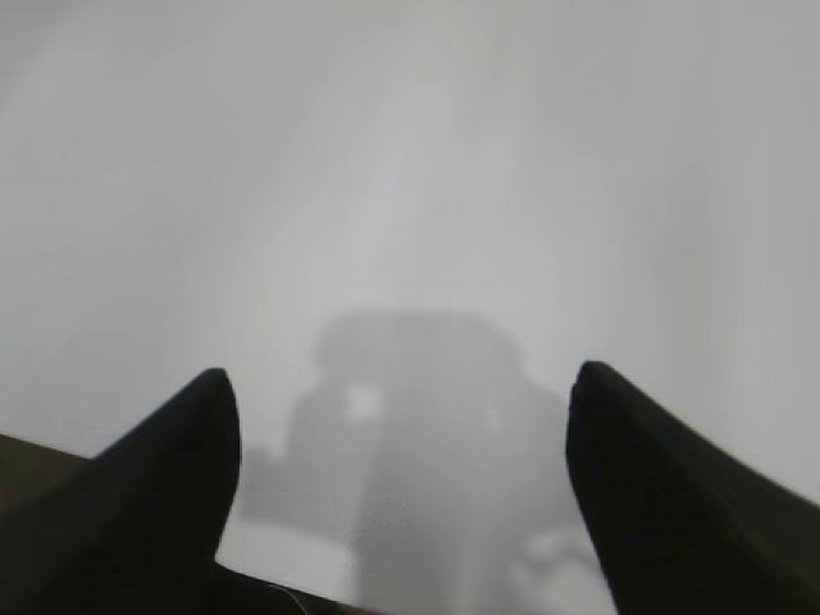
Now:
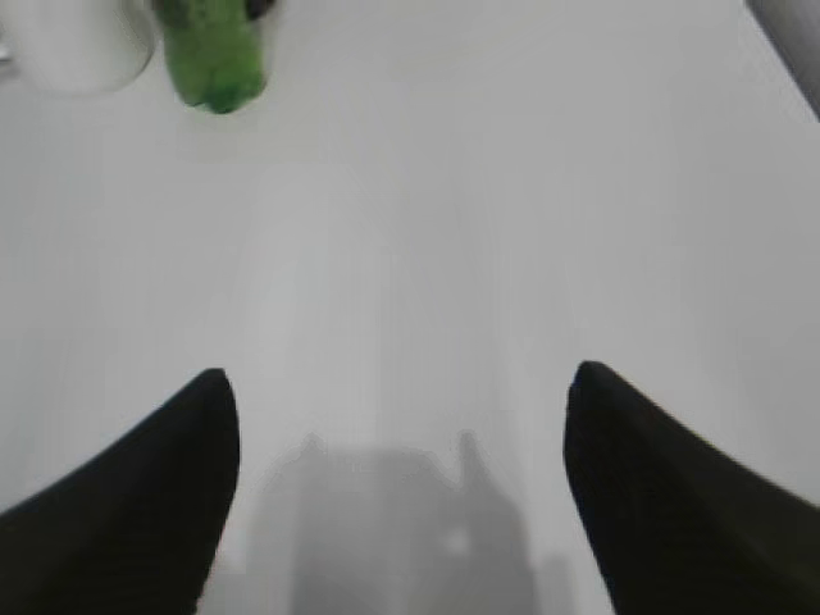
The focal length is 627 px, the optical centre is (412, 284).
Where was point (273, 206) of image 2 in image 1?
[431, 99]
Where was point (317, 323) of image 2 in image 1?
[447, 244]
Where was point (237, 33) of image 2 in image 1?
out of view
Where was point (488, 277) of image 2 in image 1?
[648, 244]
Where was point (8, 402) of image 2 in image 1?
[134, 239]
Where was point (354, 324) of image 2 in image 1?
[486, 256]
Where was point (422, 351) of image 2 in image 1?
[551, 307]
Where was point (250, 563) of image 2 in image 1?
[328, 469]
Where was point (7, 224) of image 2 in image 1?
[162, 49]
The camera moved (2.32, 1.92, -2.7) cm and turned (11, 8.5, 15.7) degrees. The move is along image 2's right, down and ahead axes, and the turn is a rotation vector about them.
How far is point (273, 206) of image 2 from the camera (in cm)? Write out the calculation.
In image 1: (431, 99)
Lens distortion: small
Corrected for the turn = (431, 99) rotated by (-11, -8.5, -15.7) degrees = (306, 236)
Disparity in x = 306 - 273 = 33 px
Pixels from centre = 306 - 412 = -106 px
Depth = (focal length · move right - pixels from centre · move ahead) / disparity = (627 · 2.32 - (-106) · (-2.7)) / 33 = (1454.64 - 286.2) / 33 = 1168.44 / 33 = 35.4 cm
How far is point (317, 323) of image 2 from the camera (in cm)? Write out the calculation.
In image 1: (447, 244)
Lens distortion: small
Corrected for the turn = (447, 244) rotated by (-11, -8.5, -15.7) degrees = (359, 368)
Disparity in y = 368 - 323 = 45 px
Pixels from centre = 368 - 284 = 84 px
Depth = (focal length · move down - pixels from centre · move ahead) / disparity = (627 · 1.92 - 84 · (-2.7)) / 45 = (1203.84 - (-226.8)) / 45 = 1430.64 / 45 = 31.8 cm
